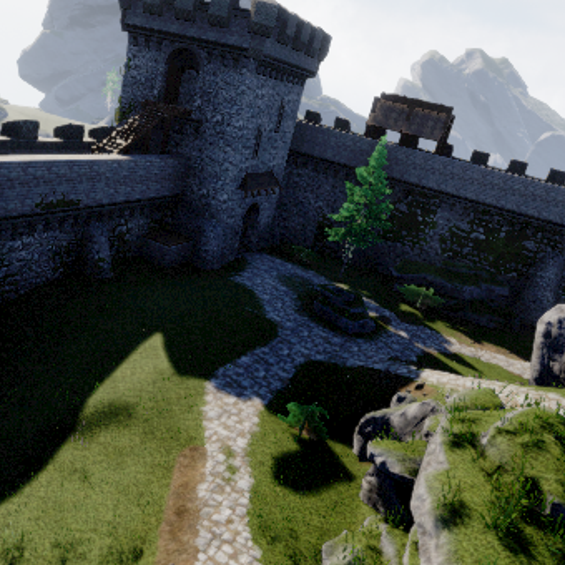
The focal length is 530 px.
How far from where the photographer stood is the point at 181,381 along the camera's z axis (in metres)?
22.3

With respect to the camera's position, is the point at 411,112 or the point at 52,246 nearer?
the point at 52,246

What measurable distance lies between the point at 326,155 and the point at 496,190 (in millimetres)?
13824

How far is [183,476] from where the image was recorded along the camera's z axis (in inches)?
695

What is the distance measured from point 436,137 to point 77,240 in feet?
94.4

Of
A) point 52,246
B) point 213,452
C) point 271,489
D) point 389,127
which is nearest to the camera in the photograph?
point 271,489

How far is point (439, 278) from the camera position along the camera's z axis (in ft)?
130

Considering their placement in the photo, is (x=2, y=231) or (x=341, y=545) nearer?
(x=341, y=545)

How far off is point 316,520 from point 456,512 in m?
5.78

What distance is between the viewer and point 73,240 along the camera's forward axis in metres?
28.8

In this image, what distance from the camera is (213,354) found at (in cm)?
2468

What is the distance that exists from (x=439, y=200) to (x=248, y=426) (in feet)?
98.0

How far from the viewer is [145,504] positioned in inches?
657

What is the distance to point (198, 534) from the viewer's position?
15089 mm

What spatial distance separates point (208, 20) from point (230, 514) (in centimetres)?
2858

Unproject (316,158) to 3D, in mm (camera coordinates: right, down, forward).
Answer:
(2849, -10912, 46676)

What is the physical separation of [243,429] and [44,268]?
14843 mm

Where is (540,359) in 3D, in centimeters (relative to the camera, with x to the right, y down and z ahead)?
(1127, 336, 2434)

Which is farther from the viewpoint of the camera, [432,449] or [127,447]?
[127,447]

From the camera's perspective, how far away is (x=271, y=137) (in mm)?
39232

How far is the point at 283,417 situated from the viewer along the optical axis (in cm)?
2080

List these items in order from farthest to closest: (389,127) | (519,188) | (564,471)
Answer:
(389,127) → (519,188) → (564,471)

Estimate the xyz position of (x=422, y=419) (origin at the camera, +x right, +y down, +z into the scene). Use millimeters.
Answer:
(4822, 4746, 19040)
